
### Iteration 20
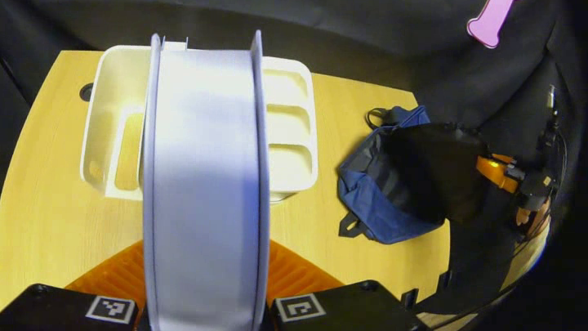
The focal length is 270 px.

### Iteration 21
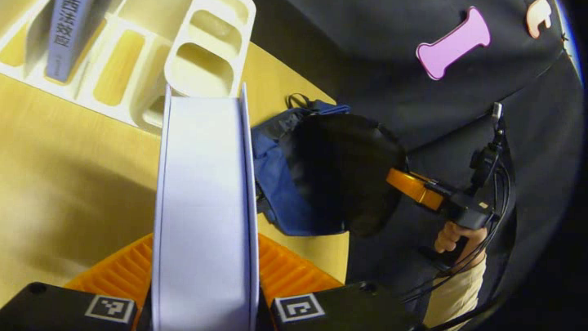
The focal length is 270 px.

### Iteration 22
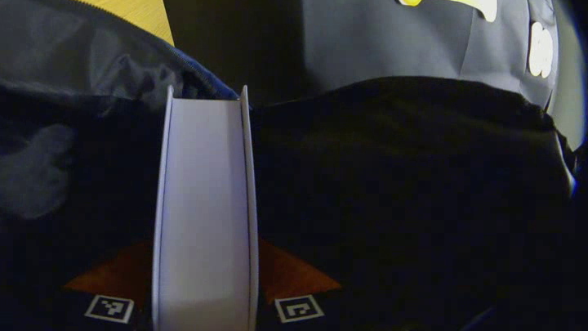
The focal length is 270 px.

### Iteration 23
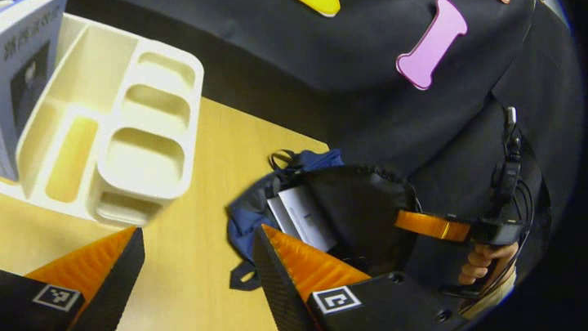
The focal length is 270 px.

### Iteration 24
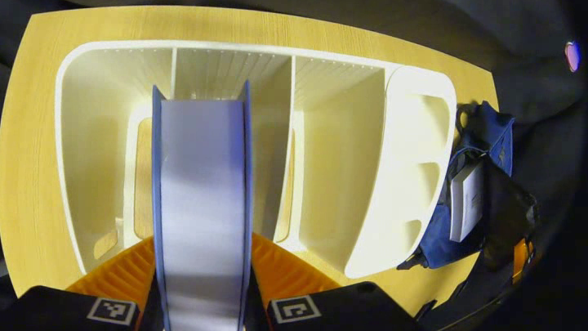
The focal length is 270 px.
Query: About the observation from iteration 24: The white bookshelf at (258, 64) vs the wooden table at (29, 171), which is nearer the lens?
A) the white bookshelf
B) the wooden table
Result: A) the white bookshelf
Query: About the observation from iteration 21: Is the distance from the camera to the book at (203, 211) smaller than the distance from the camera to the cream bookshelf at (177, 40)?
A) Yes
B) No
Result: A) Yes
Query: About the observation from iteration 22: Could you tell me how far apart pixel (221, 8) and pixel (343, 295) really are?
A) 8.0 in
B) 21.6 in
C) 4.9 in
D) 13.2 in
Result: D) 13.2 in
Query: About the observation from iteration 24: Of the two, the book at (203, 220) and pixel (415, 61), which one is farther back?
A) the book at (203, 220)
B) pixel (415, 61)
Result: B) pixel (415, 61)
